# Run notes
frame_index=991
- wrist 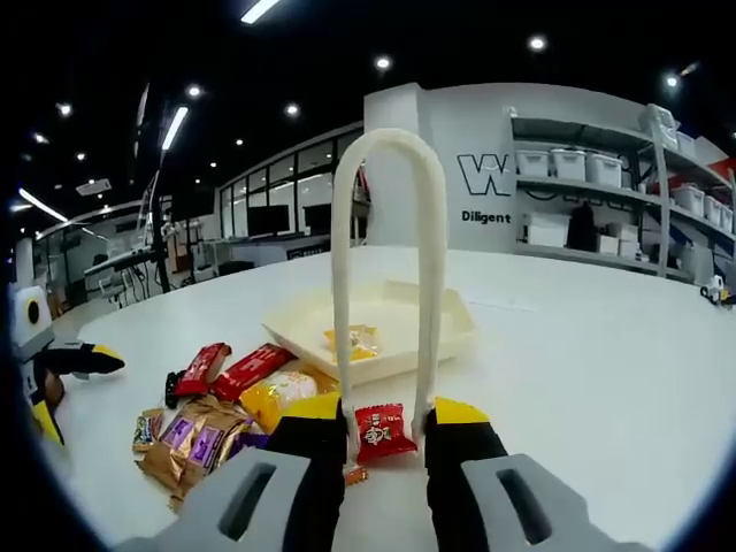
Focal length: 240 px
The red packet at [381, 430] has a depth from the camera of 0.11 metres.
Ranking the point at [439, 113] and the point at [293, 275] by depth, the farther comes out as the point at [439, 113].
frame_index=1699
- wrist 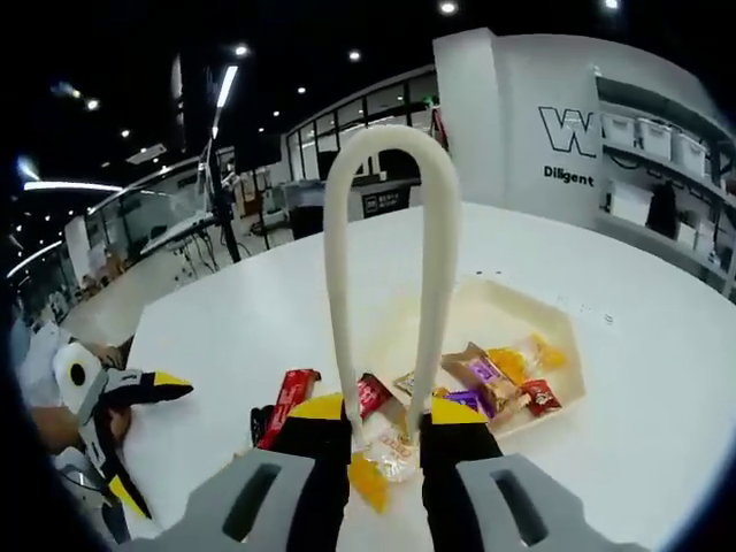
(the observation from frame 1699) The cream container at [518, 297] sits 0.26 metres from the camera.
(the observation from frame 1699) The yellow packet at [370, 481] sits 0.12 metres from the camera.
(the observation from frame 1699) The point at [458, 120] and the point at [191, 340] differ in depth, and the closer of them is the point at [191, 340].
